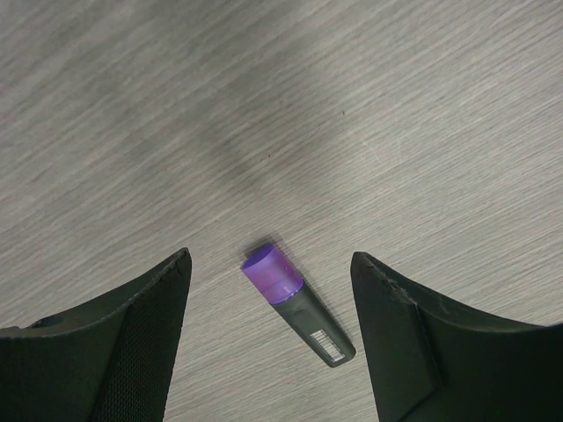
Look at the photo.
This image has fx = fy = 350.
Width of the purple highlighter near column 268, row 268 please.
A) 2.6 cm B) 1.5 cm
A) 2.6 cm
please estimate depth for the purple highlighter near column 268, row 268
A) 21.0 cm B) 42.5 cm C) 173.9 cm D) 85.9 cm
A) 21.0 cm
